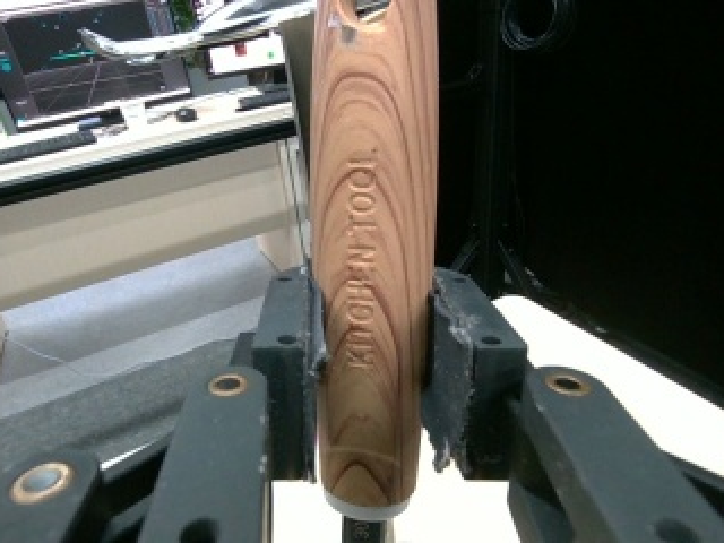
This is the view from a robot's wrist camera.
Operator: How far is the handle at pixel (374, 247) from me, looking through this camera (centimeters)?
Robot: 9.1 cm.
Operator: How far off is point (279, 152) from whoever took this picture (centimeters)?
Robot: 171.9 cm.
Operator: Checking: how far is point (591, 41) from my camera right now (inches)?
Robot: 47.0 in.
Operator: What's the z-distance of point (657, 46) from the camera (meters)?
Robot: 1.061 m.
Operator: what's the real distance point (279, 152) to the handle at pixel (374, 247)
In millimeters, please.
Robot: 1705 mm.
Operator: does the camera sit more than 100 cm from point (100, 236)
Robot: Yes.
